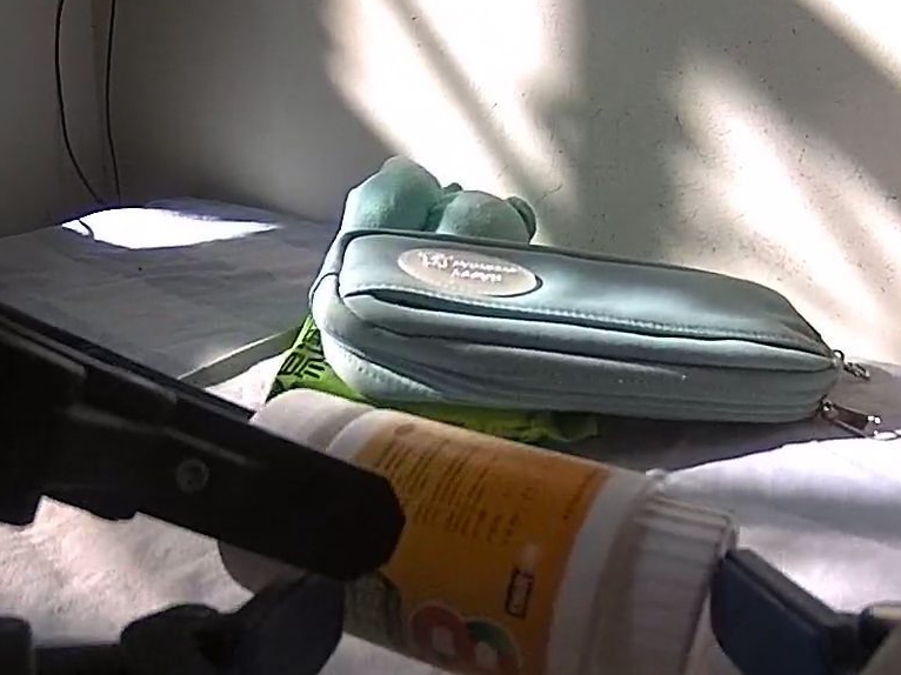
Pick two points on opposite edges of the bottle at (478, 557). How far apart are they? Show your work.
Actual size ≈ 4.1 cm
Opposite edges: (450, 669), (508, 442)
Size in the image = √((508 - 450)² + (669 - 442)²) = 234 px
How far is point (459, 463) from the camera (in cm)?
15.0
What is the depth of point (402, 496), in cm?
14.5
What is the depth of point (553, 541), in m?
0.14
